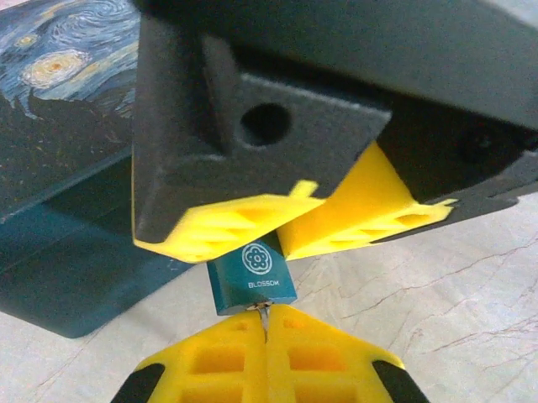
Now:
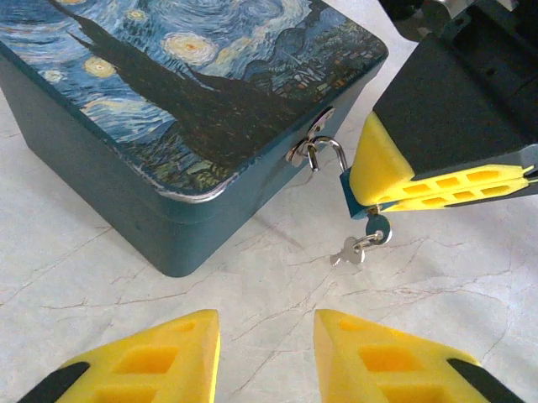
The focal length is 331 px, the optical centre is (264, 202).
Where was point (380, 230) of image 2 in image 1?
moved
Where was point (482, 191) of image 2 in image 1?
moved
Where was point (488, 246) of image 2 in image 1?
out of view
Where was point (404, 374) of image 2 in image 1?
on the gripper
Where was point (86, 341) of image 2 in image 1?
out of view
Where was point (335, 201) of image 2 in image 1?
hidden
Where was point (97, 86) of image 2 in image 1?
out of view
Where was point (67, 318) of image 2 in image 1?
out of view
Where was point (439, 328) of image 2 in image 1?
out of view
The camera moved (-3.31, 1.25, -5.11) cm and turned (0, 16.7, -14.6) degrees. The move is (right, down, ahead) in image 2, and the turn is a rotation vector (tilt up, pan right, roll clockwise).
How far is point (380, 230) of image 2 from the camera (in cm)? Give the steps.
Match in image 1: it moved, so can't triangulate
Depth ≈ 14.9 cm
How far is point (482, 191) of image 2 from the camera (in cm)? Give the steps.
Match in image 1: it moved, so can't triangulate
Depth ≈ 13.4 cm
